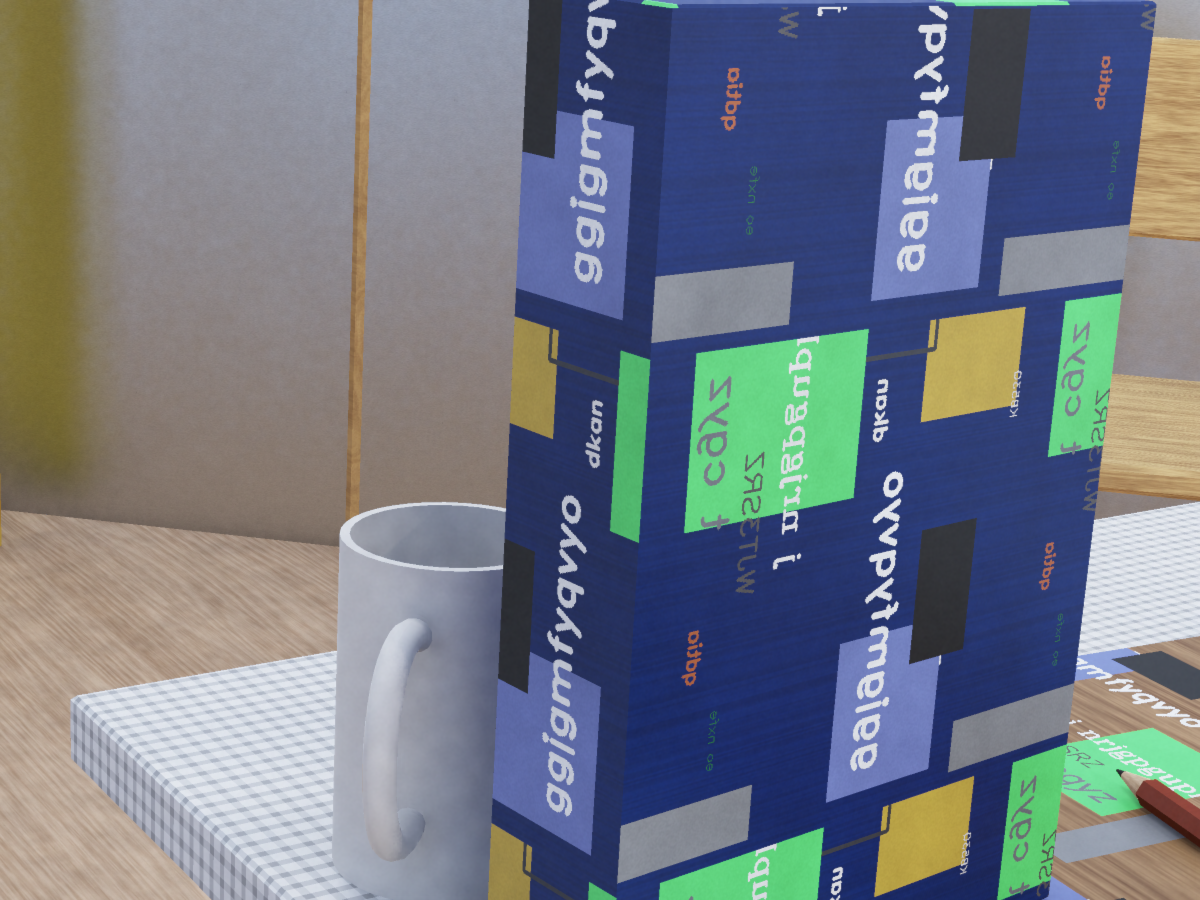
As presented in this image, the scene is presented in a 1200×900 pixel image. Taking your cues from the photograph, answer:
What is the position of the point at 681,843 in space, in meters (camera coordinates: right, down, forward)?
(0.021, 0.103, 0.579)

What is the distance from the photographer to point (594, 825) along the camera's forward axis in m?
0.571

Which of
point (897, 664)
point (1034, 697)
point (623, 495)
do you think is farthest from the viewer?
point (1034, 697)

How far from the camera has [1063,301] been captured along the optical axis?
628 mm

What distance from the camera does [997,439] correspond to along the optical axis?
62.4 centimetres

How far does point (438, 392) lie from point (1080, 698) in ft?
7.712

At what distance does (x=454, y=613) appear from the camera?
651 mm

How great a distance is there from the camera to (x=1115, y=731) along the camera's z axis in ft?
2.741

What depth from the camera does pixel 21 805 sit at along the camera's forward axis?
7.753 ft

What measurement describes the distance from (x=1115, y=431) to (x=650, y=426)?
186.5cm

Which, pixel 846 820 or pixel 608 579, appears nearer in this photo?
pixel 608 579

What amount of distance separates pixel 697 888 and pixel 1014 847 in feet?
0.448

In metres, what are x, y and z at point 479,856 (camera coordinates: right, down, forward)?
(-0.037, 0.124, 0.675)

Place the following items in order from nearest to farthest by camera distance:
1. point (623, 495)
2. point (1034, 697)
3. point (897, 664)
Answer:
point (623, 495), point (897, 664), point (1034, 697)

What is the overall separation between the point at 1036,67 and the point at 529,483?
0.178m

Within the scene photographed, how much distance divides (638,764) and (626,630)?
3.7cm

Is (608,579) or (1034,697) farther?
(1034,697)

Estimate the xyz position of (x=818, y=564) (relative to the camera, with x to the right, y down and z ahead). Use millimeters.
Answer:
(58, 31, 588)

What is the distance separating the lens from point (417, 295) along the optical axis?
3.140 m

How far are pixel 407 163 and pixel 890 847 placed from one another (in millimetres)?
2533

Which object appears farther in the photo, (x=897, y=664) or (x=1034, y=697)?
(x=1034, y=697)

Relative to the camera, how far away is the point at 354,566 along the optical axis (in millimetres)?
661

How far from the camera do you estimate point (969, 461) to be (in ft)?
2.029
